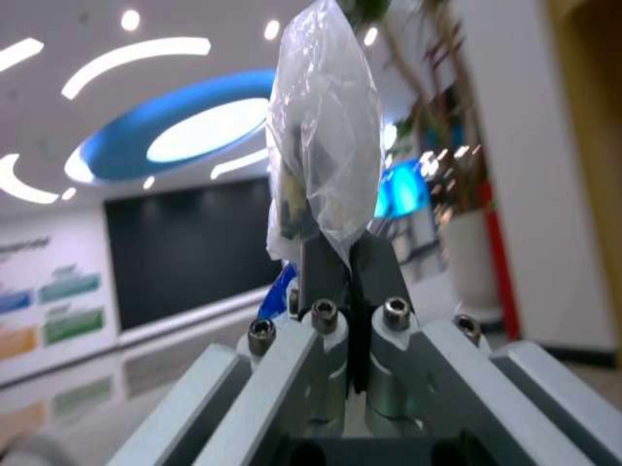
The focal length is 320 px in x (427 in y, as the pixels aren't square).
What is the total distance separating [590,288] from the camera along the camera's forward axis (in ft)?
3.310

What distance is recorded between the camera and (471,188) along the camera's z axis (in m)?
1.708

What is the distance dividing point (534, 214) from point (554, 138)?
20.6cm

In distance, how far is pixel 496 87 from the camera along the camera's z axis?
118.4 cm

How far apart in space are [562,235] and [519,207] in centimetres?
15.6

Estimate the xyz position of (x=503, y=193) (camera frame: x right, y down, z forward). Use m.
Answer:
(0.745, -0.113, 1.218)

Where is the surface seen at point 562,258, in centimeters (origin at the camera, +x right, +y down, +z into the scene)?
(85.6, 6.8, 107.0)

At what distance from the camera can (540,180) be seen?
3.594 ft

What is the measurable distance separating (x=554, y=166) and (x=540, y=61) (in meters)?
0.265

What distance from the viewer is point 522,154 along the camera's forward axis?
1136 mm

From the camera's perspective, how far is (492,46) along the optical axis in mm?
1177

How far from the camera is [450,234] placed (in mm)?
1694

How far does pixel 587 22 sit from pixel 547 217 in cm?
77.8

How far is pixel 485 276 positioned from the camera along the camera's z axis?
159.0 centimetres

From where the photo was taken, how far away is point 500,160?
1212 millimetres

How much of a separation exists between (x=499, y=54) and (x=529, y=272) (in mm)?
619

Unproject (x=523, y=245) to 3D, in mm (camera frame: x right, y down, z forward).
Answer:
(797, 38, 1178)

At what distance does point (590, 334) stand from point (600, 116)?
84.7 centimetres
